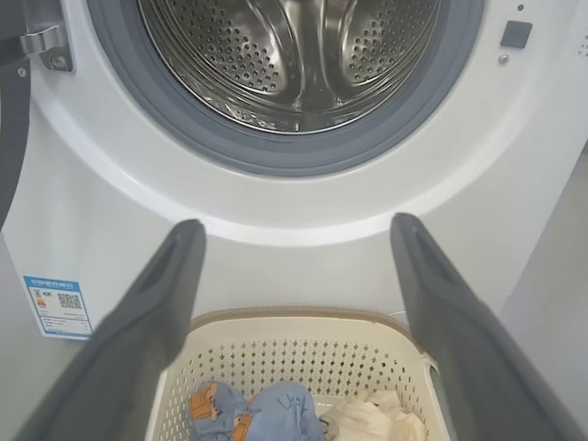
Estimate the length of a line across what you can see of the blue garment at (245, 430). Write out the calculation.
Actual size ≈ 14.1 cm
Edge pixels: (191, 430), (321, 430)
Size in the image = 321 - 191 = 130 px
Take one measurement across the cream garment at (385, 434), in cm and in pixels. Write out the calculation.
Actual size ≈ 10.4 cm
Edge pixels: (325, 434), (424, 434)
Size in the image = 424 - 325 = 99 px
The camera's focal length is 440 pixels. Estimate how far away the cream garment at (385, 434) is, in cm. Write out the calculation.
Distance = focal length · actual size / size in the image = 440 · 10.4 / 99 = 46.2 cm
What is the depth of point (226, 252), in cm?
47.9
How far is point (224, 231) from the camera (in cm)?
47.0
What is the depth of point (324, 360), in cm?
53.6
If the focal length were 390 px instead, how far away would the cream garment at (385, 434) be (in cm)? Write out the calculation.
Distance = focal length · actual size / size in the image = 390 · 10.4 / 99 = 41.0 cm
